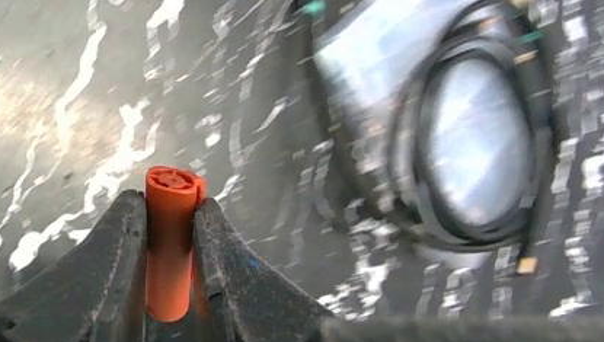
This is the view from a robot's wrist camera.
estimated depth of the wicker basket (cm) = No wicker basket visible.
Distance (the spot at (403,210), the spot at (584,210)) (cm) = 29.4
the spot at (598,16) depth from viewpoint (cm) = 67.5
the small orange-red cap distance from lens (cm) = 14.2
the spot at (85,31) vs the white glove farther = Not in view.
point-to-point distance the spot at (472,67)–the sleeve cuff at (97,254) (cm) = Not in frame.
